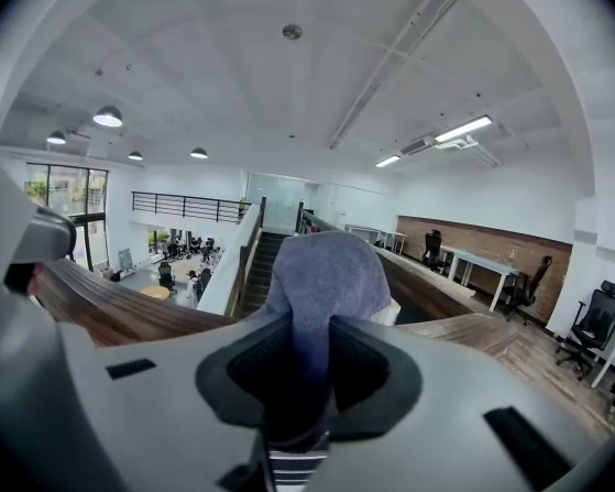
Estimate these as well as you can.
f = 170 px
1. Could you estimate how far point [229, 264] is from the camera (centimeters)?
The depth is 352 centimeters.
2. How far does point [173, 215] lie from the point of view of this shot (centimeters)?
Its depth is about 596 centimeters.
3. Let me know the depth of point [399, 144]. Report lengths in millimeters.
4036 millimeters from the camera.
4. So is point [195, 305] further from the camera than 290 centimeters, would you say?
Yes.
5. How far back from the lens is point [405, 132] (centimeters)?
Looks like 332 centimeters.
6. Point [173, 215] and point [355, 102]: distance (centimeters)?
My estimate is 771 centimeters.
